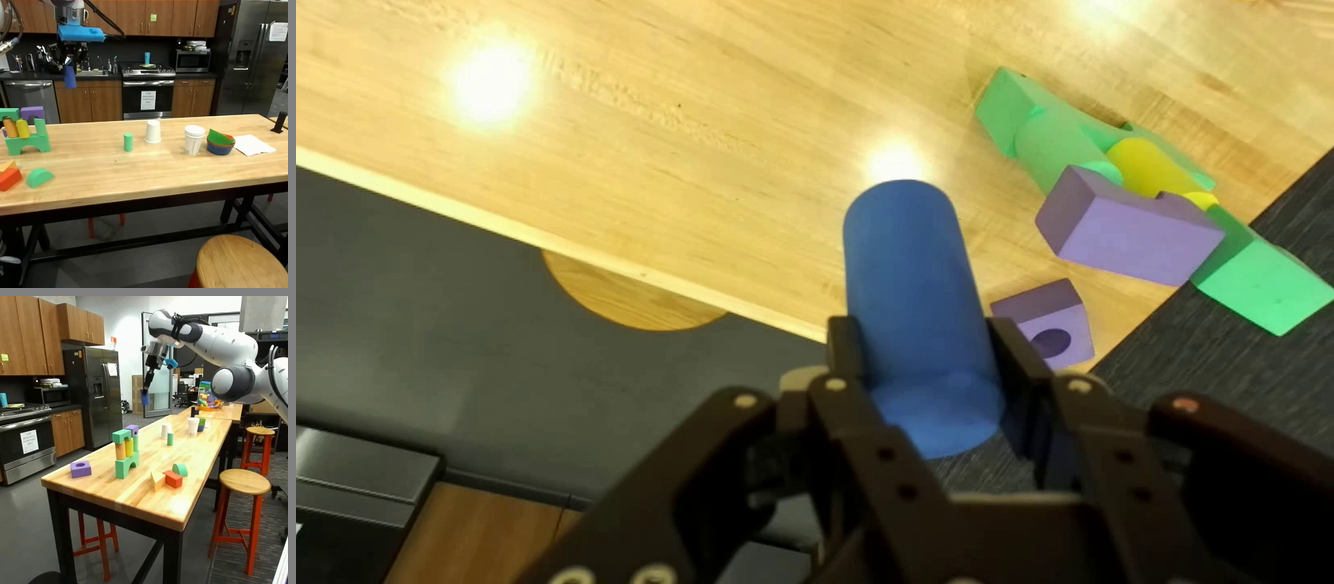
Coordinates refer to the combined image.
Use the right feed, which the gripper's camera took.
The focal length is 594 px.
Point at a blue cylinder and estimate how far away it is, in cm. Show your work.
Location: (914, 276)
Edge pixels: (860, 334), (980, 301)
Span in pixels = sqrt((980 - 860)^2 + (334 - 301)^2) = 124 px
Physical span ≈ 3.6 cm
Depth = focal length * physical span / span in pixels = 594 * 3.6 / 124 = 17.2 cm
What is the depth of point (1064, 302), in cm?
54.3
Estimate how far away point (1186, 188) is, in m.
0.33
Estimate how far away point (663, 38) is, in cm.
40.1
